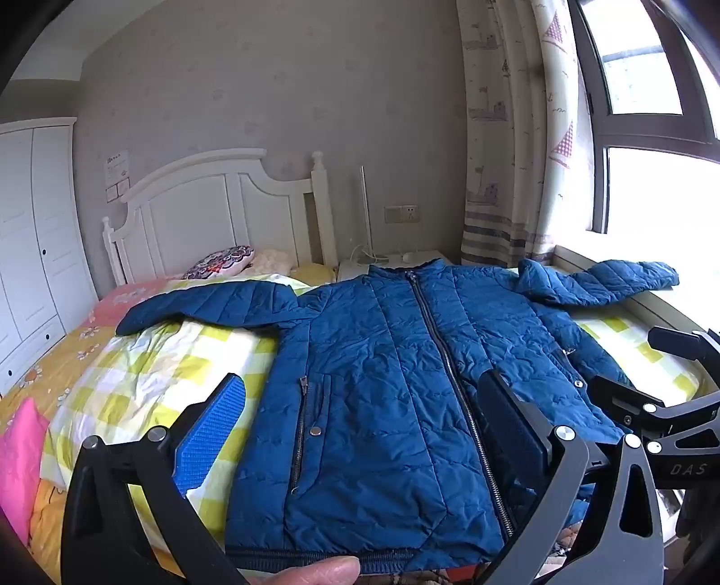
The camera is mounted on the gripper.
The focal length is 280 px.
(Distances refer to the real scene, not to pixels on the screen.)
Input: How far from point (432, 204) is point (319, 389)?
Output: roughly 1.254 m
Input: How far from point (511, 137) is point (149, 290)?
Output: roughly 1.809 m
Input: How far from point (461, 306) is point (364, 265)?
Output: roughly 0.841 m
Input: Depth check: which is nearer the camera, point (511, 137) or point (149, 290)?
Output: point (511, 137)
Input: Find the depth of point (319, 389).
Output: roughly 0.356 m
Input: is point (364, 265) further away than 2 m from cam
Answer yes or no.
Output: no
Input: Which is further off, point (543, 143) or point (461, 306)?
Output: point (543, 143)
